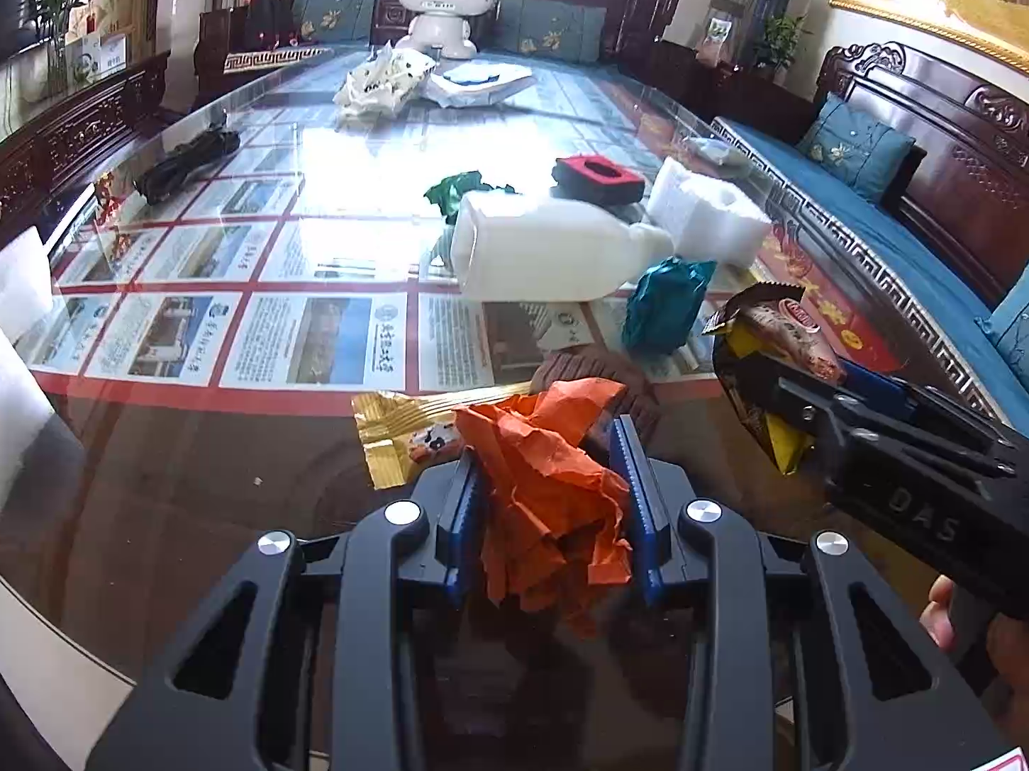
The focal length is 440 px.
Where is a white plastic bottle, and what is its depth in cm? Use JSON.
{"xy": [551, 258], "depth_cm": 23.7}
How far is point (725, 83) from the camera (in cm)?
144.9
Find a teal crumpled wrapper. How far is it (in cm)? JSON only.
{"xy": [664, 304], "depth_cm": 22.9}
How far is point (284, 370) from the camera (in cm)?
18.4
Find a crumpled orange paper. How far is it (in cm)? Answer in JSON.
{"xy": [551, 488], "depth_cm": 9.2}
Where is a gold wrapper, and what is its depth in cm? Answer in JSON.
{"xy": [402, 431], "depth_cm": 14.3}
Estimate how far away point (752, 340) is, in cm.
16.3
